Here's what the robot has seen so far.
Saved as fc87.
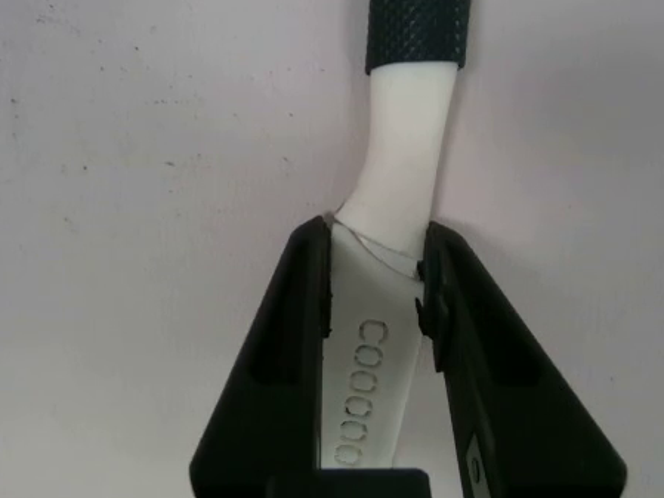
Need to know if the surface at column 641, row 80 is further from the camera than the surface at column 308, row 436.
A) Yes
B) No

A

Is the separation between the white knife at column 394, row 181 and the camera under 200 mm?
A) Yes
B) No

A

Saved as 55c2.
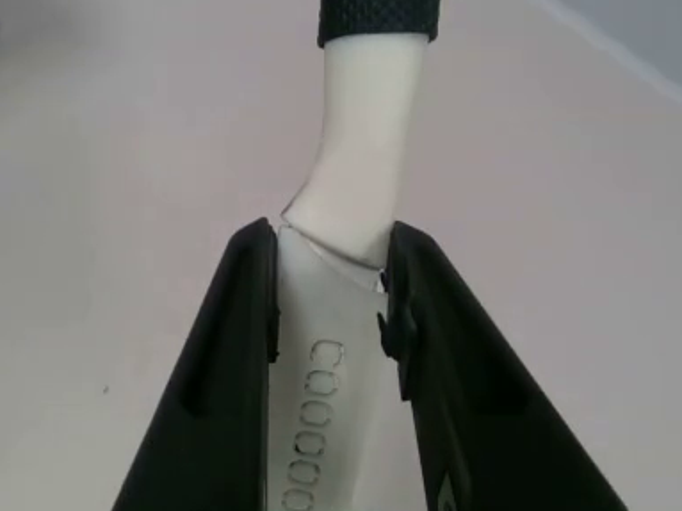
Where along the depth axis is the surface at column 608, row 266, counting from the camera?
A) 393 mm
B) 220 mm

A

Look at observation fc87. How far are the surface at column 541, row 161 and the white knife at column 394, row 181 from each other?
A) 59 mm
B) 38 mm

B

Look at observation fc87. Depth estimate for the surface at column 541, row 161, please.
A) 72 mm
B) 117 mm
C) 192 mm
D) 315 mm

B

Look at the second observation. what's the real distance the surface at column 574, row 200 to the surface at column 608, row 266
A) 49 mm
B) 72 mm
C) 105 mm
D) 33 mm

A

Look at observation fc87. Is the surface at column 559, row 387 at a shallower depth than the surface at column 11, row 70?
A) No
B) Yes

B

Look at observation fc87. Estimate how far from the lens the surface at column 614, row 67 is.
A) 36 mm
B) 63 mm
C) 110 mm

C

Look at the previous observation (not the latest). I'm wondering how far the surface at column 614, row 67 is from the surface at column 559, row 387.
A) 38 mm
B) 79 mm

B

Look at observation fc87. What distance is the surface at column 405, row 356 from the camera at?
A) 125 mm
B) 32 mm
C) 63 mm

A

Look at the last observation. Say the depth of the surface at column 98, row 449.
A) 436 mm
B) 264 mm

B

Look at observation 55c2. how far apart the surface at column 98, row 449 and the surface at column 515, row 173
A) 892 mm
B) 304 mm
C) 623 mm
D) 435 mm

B

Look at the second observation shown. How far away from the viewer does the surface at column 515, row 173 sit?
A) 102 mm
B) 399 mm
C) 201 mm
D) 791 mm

B

